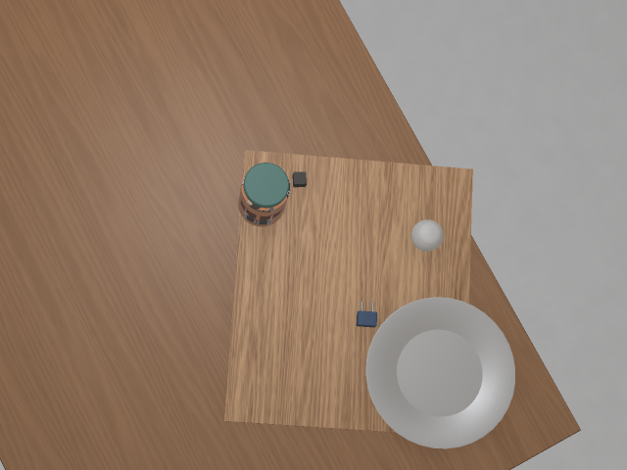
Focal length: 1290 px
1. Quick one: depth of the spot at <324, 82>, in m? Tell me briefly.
The camera is 2.37 m from the spot at <324, 82>.
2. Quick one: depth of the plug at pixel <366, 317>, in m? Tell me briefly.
The camera is 2.25 m from the plug at pixel <366, 317>.
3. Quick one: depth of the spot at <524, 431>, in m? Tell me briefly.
The camera is 2.26 m from the spot at <524, 431>.
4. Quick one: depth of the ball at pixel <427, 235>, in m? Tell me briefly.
The camera is 2.26 m from the ball at pixel <427, 235>.
